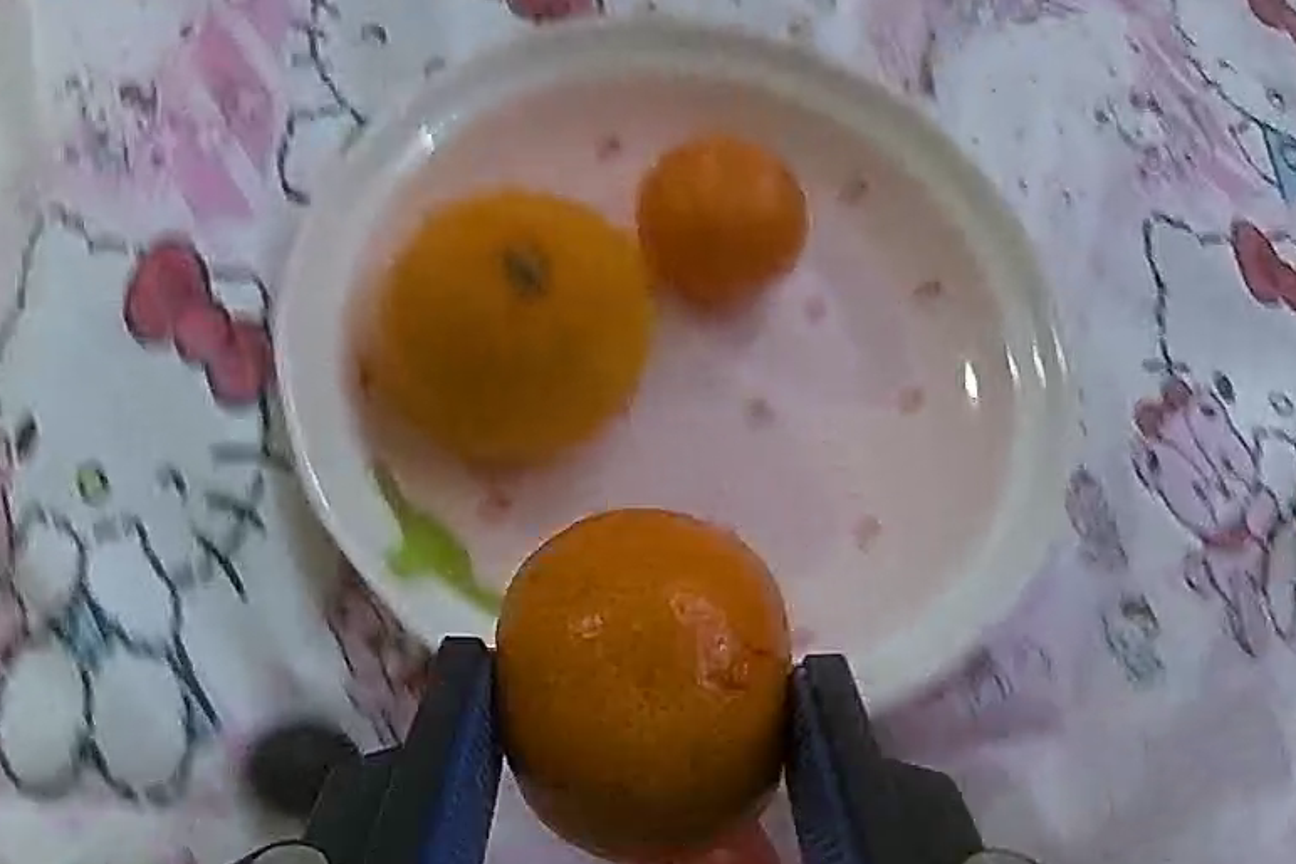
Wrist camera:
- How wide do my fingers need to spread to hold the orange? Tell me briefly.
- To fit around the orange, the fingers should spread 3.3 cm.
